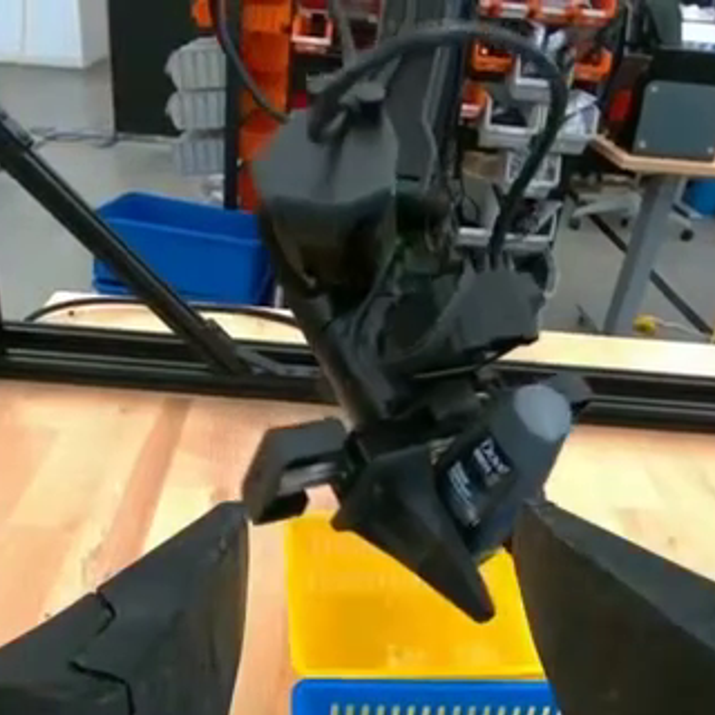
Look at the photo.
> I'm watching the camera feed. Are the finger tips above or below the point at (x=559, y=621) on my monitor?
above
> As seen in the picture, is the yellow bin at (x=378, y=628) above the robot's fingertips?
no
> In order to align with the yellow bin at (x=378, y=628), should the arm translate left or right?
right
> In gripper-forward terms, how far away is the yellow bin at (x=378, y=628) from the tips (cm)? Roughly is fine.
23
